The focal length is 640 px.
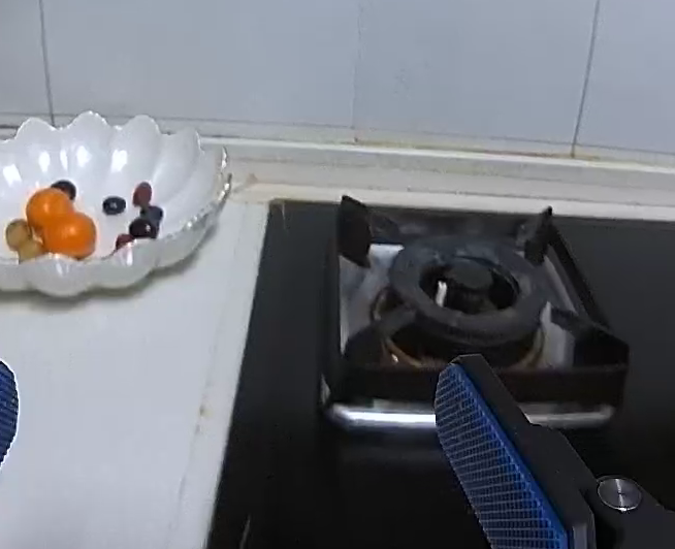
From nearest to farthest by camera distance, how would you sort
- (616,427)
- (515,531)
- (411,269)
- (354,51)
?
1. (515,531)
2. (616,427)
3. (411,269)
4. (354,51)

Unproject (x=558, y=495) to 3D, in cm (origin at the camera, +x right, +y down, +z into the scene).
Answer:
(3.3, 3.3, 8.6)

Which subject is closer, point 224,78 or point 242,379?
point 242,379

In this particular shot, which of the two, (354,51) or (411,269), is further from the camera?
(354,51)

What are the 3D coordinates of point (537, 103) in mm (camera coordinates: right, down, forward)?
(222, -177, 652)

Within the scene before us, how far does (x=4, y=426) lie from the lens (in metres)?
0.105

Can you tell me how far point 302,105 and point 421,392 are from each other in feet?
1.229

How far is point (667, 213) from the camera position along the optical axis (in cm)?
68.7

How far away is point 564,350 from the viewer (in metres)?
0.419

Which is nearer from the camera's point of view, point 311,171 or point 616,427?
point 616,427

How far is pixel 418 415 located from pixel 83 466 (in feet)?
0.681

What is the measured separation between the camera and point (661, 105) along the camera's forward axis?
2.143 feet

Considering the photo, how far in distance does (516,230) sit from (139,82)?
413 mm

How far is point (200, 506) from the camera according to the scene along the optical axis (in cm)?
33.9

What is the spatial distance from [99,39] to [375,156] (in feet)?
1.050

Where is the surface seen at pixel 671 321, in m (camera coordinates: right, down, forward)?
(0.297, 0.050, 0.510)

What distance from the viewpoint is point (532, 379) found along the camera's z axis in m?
0.383

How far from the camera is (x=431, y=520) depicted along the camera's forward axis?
0.340 m

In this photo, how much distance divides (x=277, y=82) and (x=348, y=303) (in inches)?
10.68

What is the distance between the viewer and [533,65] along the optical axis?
628 mm

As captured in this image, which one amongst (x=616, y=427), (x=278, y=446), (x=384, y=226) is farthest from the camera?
(x=384, y=226)

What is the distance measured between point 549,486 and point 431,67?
596 millimetres

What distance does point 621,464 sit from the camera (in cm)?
37.7
